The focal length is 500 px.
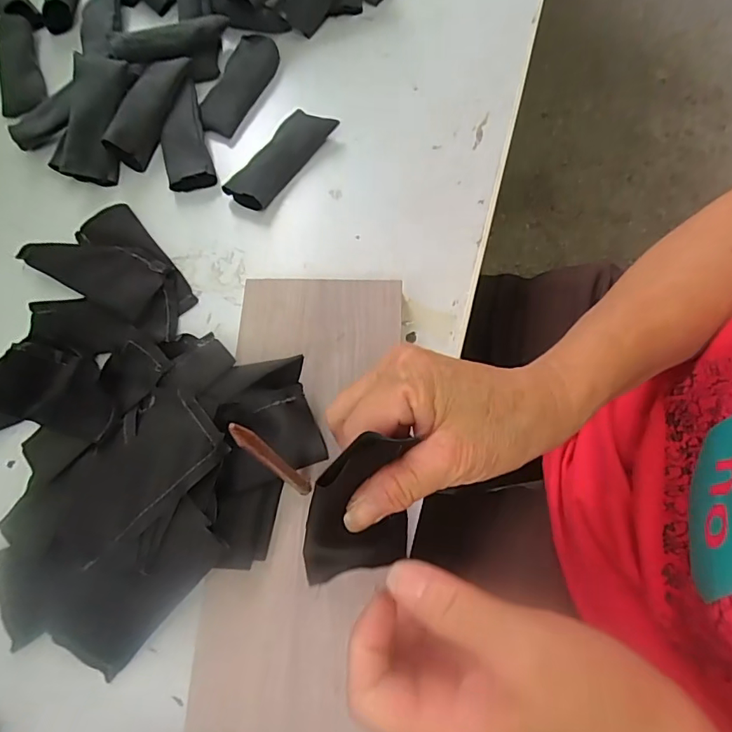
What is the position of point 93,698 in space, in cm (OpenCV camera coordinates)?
(-16.7, 20.4, 30.4)

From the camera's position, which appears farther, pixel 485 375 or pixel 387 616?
pixel 485 375

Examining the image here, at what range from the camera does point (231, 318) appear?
0.387 meters

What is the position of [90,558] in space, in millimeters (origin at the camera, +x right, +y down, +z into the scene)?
(-161, 112, 290)

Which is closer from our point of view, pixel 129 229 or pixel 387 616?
pixel 387 616

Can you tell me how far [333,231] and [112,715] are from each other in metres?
0.362

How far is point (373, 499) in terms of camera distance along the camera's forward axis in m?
0.215

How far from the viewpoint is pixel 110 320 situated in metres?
0.380

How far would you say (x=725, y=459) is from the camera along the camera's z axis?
0.230 metres

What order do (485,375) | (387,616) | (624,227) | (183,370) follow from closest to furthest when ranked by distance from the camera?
1. (387,616)
2. (485,375)
3. (183,370)
4. (624,227)

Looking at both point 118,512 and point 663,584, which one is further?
point 118,512

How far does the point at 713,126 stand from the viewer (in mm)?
1347

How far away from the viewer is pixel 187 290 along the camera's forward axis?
1.286 feet

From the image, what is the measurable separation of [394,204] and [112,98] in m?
0.258

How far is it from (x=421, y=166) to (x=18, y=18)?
41.4 cm

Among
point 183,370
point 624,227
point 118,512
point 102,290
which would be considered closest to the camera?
point 118,512

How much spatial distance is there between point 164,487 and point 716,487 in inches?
11.43

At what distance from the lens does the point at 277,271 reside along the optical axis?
1.298 ft

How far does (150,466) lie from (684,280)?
1.050 feet

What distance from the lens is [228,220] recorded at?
1.363 ft

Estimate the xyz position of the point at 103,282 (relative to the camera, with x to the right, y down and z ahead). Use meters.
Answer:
(-0.206, -0.066, 0.391)

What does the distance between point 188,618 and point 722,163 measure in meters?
1.612

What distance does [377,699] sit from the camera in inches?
6.96
